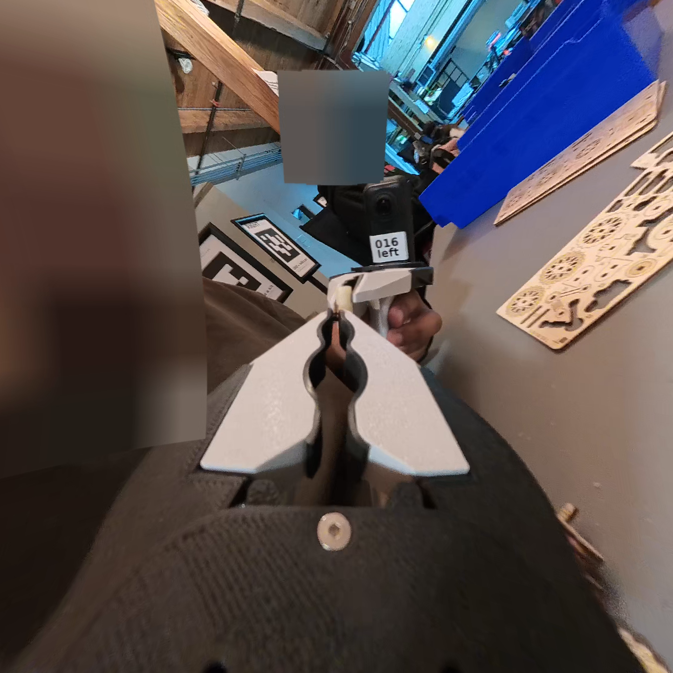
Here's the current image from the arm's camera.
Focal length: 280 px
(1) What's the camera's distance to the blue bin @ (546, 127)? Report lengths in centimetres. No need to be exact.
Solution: 36
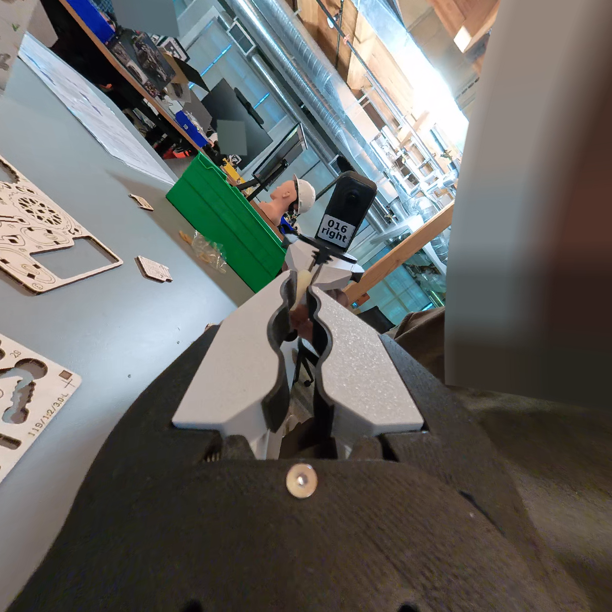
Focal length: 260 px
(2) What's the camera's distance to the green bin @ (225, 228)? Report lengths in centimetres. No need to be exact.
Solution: 49
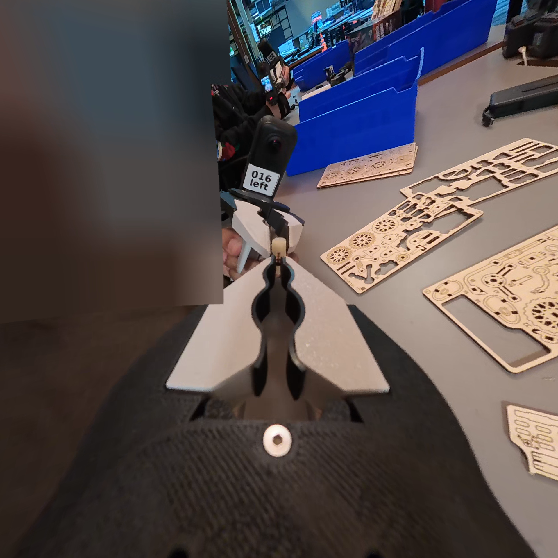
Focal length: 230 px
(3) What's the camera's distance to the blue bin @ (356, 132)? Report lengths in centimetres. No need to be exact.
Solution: 44
